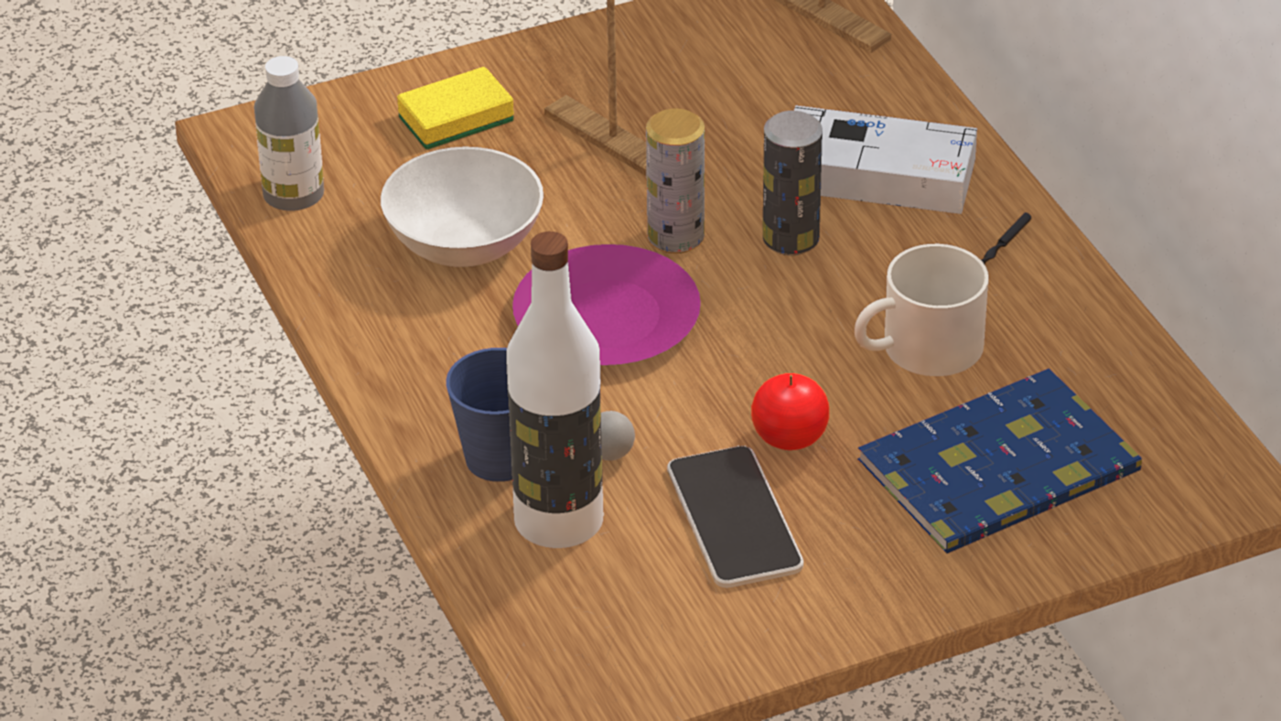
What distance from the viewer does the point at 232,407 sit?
4176 millimetres

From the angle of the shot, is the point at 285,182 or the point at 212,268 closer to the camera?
the point at 285,182

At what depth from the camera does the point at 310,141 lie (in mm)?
3381

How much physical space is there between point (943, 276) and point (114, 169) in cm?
156.2

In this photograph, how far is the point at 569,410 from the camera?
2972mm

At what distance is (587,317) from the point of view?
329.2 centimetres

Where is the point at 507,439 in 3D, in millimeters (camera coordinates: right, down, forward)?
(-113, 67, 3093)

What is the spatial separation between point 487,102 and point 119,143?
1170 mm

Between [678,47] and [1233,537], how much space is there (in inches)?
33.40

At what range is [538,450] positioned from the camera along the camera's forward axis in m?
3.00

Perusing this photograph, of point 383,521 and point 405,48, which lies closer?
point 383,521

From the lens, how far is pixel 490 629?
3.00 meters

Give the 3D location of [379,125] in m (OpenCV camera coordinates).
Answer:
(-0.253, -0.227, 3.520)

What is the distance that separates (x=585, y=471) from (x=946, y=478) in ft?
1.05

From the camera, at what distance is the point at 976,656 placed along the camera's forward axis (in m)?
3.86

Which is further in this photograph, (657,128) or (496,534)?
(657,128)

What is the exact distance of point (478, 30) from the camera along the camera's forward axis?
473.0cm
